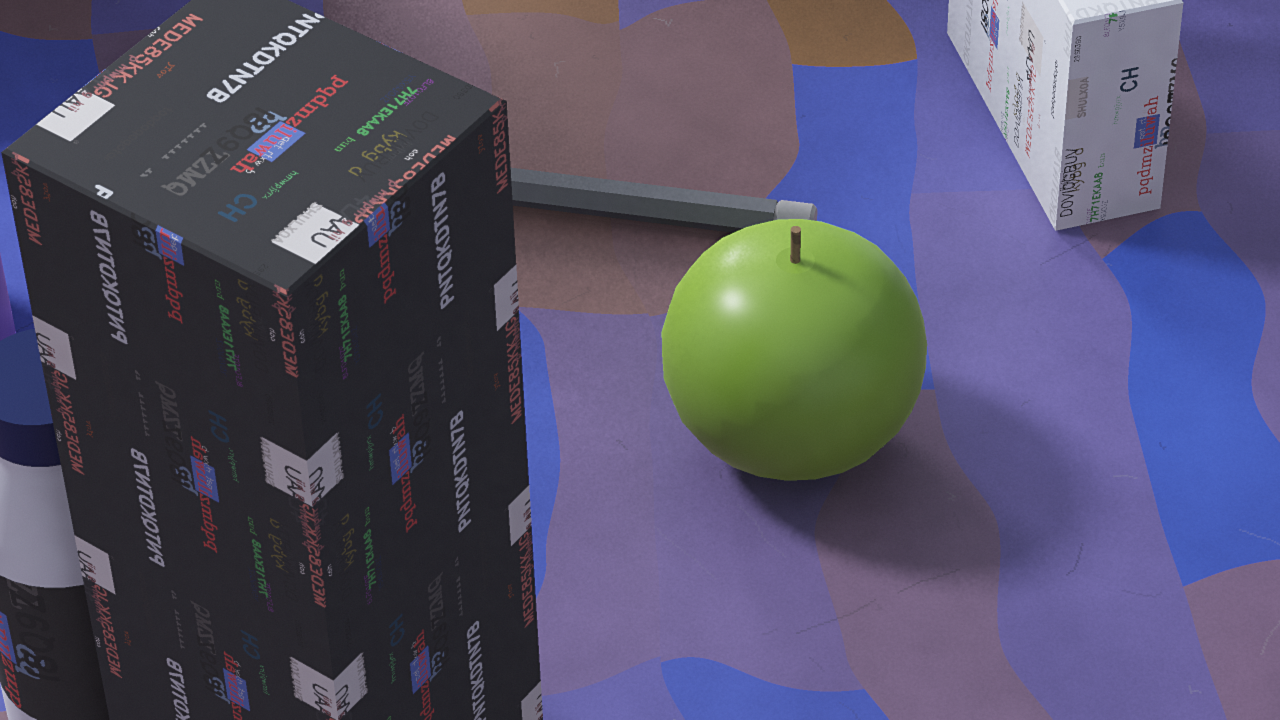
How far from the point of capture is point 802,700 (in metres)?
0.85

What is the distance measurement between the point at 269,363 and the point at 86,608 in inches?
5.56

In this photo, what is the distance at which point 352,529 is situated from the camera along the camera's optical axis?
71.8 centimetres

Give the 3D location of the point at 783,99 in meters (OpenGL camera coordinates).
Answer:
(0.040, 0.073, -1.002)

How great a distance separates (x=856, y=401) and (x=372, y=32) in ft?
0.77

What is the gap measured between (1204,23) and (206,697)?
392mm

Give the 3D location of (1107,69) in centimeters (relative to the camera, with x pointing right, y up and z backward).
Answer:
(12.0, 7.5, -92.5)

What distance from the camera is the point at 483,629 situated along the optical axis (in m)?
0.79

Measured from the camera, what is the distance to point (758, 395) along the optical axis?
2.819 ft

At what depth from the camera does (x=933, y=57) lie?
1014mm

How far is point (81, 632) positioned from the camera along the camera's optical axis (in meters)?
0.80

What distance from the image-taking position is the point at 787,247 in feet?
2.86

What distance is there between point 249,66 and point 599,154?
28.8cm

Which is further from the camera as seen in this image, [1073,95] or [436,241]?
[1073,95]

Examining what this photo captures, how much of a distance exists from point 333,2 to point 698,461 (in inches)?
8.33

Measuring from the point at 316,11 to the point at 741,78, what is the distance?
0.413 feet

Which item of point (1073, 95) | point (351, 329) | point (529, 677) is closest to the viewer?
point (351, 329)

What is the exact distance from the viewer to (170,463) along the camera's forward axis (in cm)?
72.4

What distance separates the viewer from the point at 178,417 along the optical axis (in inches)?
28.00

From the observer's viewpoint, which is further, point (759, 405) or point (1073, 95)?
point (1073, 95)

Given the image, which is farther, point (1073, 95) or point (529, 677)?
point (1073, 95)

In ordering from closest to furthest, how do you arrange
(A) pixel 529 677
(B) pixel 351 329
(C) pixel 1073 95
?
(B) pixel 351 329 < (A) pixel 529 677 < (C) pixel 1073 95

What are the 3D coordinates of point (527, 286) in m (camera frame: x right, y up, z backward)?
(-0.030, 0.019, -0.950)
